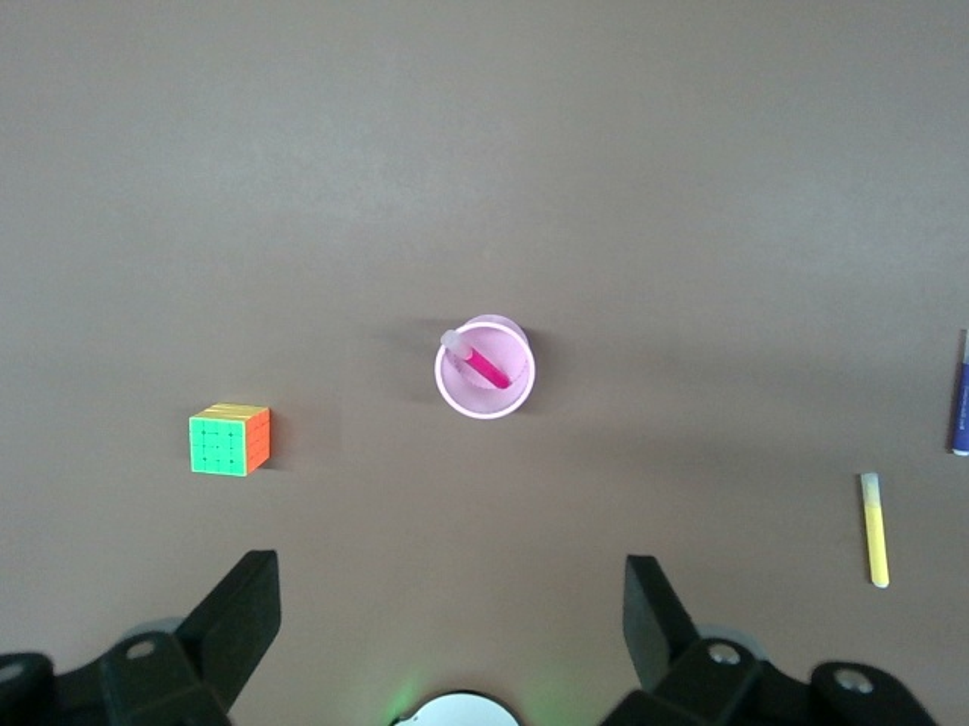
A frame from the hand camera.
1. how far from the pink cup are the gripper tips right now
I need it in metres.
0.438 m.
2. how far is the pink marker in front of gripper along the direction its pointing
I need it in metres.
0.359 m.
